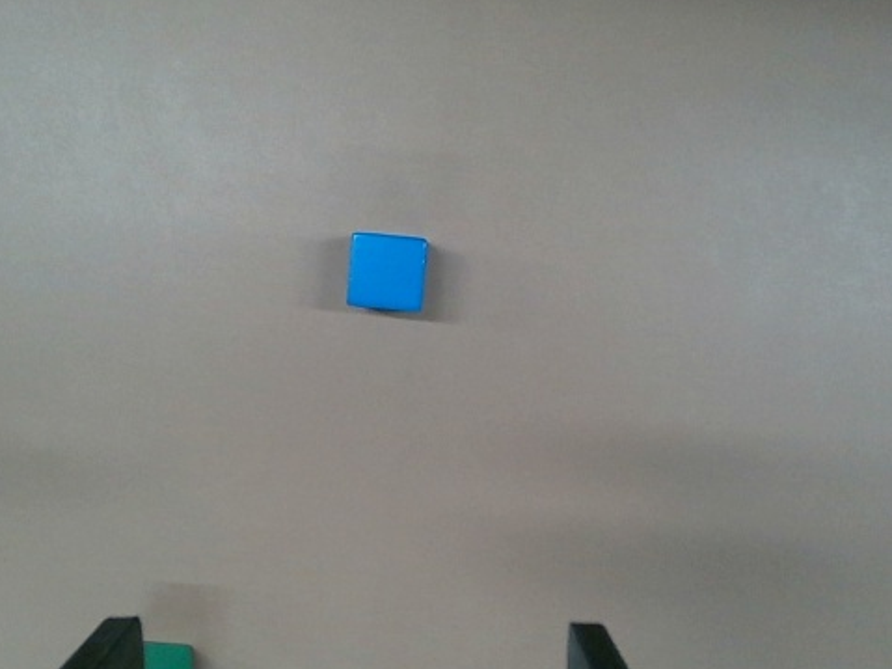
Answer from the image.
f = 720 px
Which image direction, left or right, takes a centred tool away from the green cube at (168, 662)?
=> right
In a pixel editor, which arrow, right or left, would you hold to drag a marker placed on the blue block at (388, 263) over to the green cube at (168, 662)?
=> left
